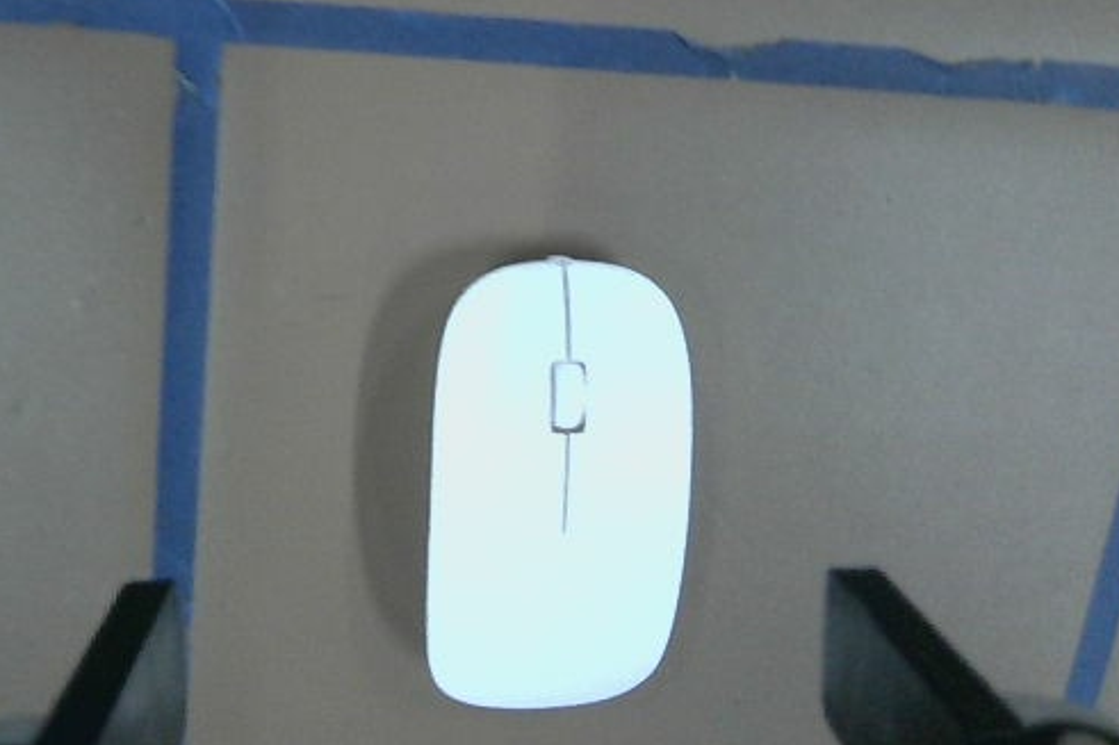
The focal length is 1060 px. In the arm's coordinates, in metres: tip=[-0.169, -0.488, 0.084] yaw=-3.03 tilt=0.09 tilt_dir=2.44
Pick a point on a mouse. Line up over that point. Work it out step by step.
Mouse: at (561, 393)
Going straight down, the gripper lands at: (451, 427)
Gap right in the image ~ 0.024 m
Gap up in the image ~ 0.006 m
Image right, in the arm's axes = (cos(yaw), sin(yaw)) = (cos(-3.03), sin(-3.03)) = (-0.994, -0.111)
Image up, in the arm's axes = (-sin(yaw), cos(yaw)) = (0.111, -0.994)
Move = gap right * image right + gap up * image up = 0.024 * (-0.994, -0.111) + 0.006 * (0.111, -0.994) = (-0.023, -0.009) m
Goal = tip + move = (-0.169, -0.488) + (-0.023, -0.009) = (-0.192, -0.497) m
Distance to move = sqrt((-0.023)**2 + (-0.009)**2) = 0.025 m
Lined up already (within 0.02 m)? 0.025 >= 0.02, so no
